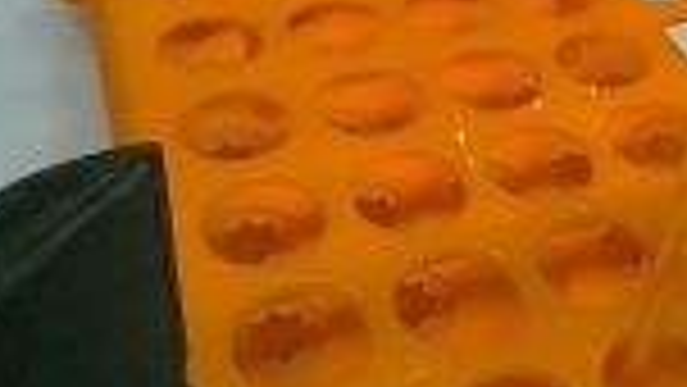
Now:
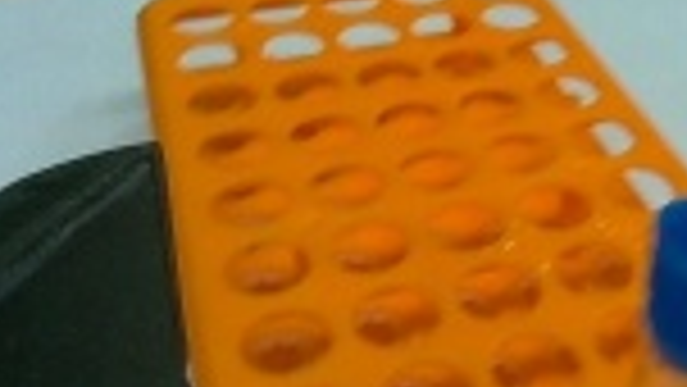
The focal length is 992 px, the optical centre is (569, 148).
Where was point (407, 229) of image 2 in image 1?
[379, 10]
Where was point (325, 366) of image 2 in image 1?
[285, 154]
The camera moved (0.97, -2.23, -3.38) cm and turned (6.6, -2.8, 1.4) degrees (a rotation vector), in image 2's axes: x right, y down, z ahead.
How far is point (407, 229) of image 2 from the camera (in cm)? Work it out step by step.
In image 1: (379, 10)
Lens distortion: small
Corrected for the turn = (379, 10) rotated by (-6.6, 2.8, -1.4) degrees = (428, 130)
Shift in y = 130 - 229 = -99 px
Pixels from centre = 130 - 148 = -18 px
Depth = (focal length * move down - pixels from centre * move ahead) / shift = (992 * (-2.23) - (-18) * (-3.38)) / (-99) = (-2212.16 - 60.84) / (-99) = -2273 / (-99) = 23.0 cm
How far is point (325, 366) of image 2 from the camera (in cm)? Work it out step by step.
In image 1: (285, 154)
Lens distortion: small
Corrected for the turn = (285, 154) rotated by (-6.6, 2.8, -1.4) degrees = (336, 274)
Shift in y = 274 - 366 = -92 px
Pixels from centre = 274 - 148 = 126 px
Depth = (focal length * move down - pixels from centre * move ahead) / shift = (992 * (-2.23) - 126 * (-3.38)) / (-92) = (-2212.16 - (-425.88)) / (-92) = -1786.28 / (-92) = 19.4 cm
